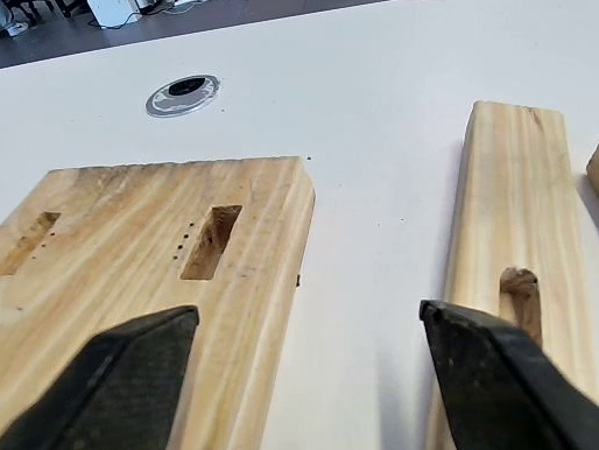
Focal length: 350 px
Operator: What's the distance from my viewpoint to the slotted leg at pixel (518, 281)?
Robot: 122 mm
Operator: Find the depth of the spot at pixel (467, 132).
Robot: 194 mm
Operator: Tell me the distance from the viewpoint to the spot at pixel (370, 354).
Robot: 126 mm
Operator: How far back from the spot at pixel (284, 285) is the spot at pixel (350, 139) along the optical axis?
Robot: 101 mm
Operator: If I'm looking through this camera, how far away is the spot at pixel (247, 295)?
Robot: 123 mm
